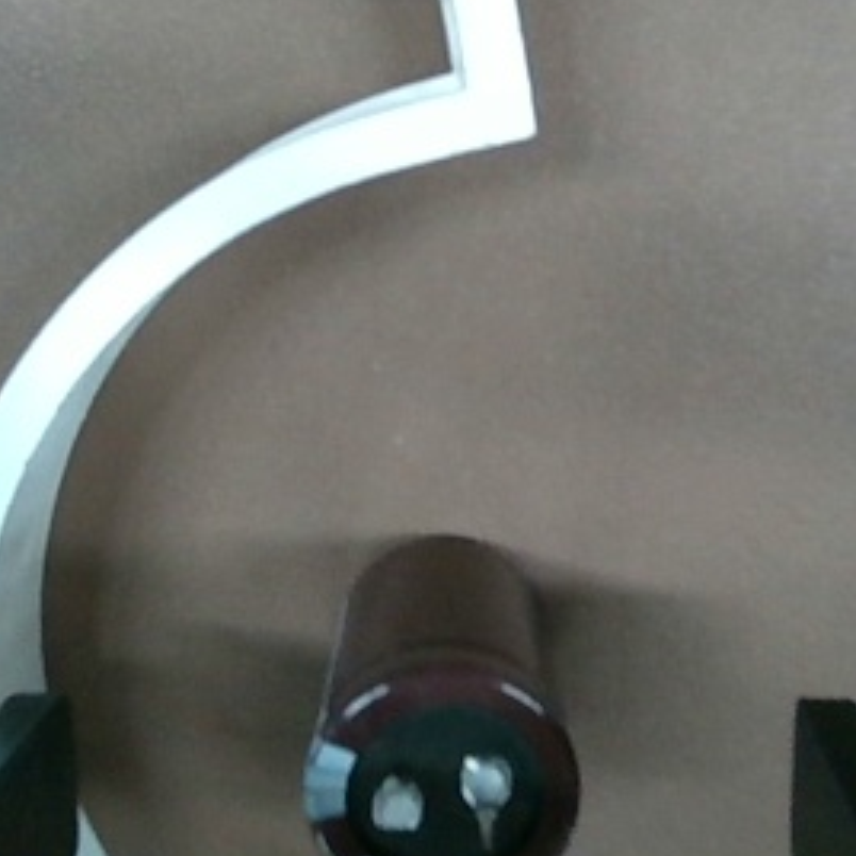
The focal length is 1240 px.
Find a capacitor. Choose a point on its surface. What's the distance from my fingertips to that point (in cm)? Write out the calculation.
Where the fingertips would meet: pixel (433, 769), depth: about 16.4 cm
Capacitor: pixel (442, 774), depth: about 13.2 cm
Forward = object depth - fingertip depth = 13.2 - 16.4 = -3.2 cm
Right of the fingertips: about 0.3 cm
Down from the fingertips: about -1.2 cm
Straight-line distance = sqrt(forward^2 + right^2 + down^2) = sqrt((-3.2)^2 + 0.3^2 + (-1.2)^2) = 3.4 cm
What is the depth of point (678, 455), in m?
0.17
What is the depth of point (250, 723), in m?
0.18
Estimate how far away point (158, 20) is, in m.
0.16
